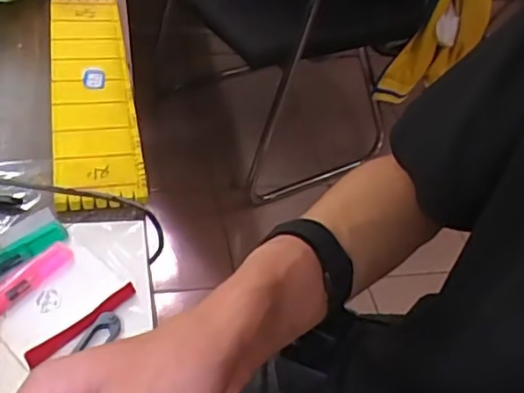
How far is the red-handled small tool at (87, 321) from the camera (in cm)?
43.5
